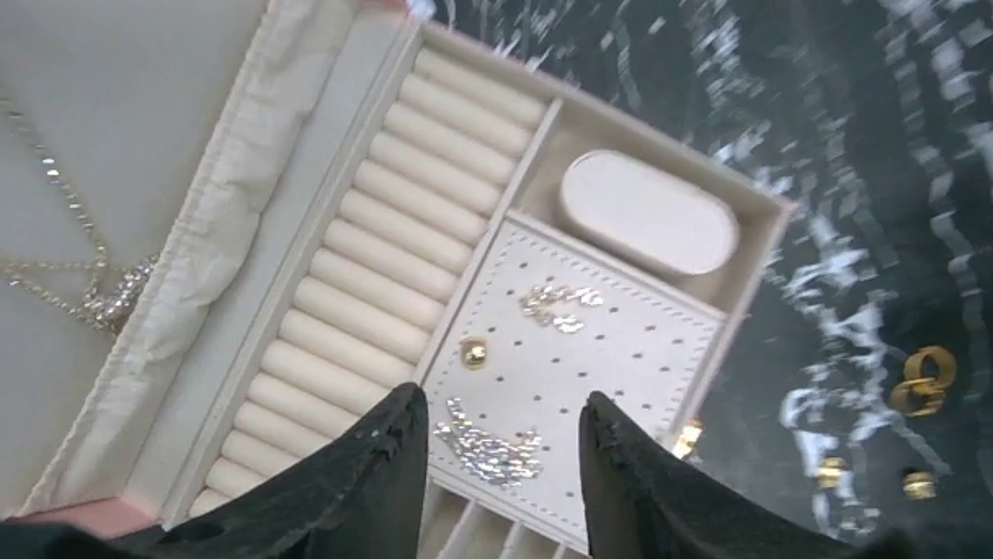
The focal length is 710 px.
Distance from the end of the fingers to the small gold stud at (920, 489), please. (Unit: millimeters) Roughly is fine. Say it as you would aloud.
Answer: Three hundred seven millimetres
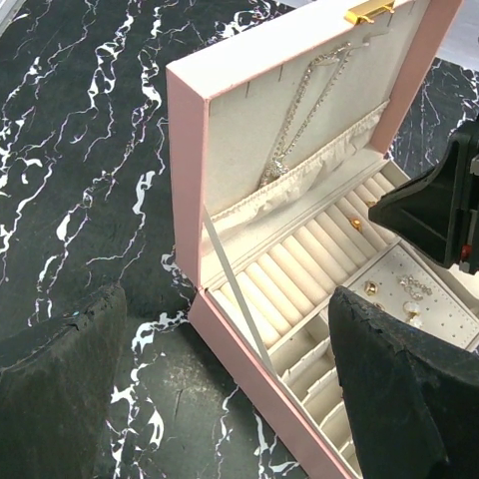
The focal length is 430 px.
Distance from the end of the fingers to the box lid, please. (Unit: millimeters) Roughly is fine. Say it as you would aloud.
Answer: Ninety-three millimetres
